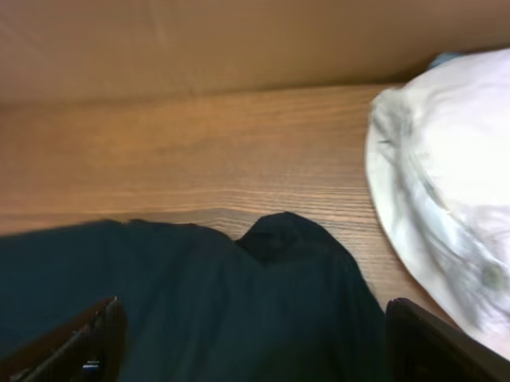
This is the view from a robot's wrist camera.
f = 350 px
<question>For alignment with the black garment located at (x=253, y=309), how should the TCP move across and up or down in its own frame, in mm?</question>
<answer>2mm left; 171mm down</answer>
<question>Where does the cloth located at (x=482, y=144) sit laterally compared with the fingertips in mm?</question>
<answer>172mm right</answer>
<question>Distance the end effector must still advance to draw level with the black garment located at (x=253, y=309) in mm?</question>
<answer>182mm</answer>
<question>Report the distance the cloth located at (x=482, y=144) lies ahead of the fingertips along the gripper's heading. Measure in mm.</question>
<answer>179mm</answer>
